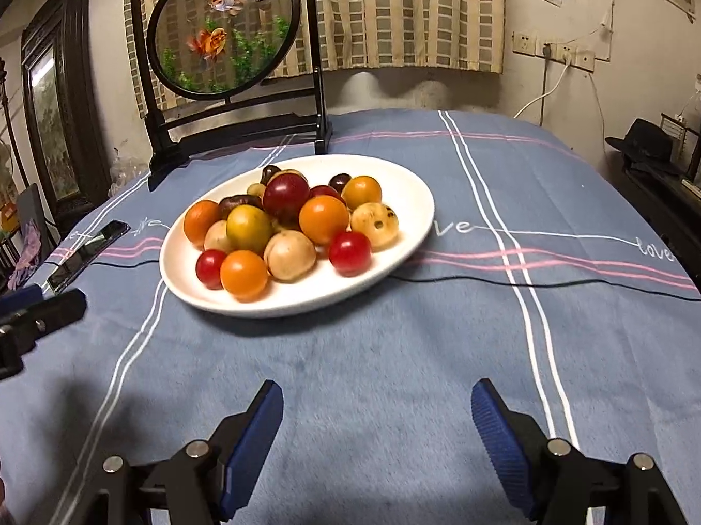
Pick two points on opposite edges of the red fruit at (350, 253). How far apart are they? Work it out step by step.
Actual size ≈ 3.1 cm
Edge pixels: (329, 253), (371, 253)
Size in the image = 371 − 329 = 42 px
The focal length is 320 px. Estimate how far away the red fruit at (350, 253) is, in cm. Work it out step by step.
Depth = focal length × actual size ÷ size in the image = 320 × 3.1 ÷ 42 = 23.6 cm
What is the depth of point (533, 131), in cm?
49.0
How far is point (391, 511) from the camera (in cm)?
12.8
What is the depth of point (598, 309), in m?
0.196
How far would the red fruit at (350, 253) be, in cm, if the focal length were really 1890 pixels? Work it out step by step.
Depth = focal length × actual size ÷ size in the image = 1890 × 3.1 ÷ 42 = 139.5 cm
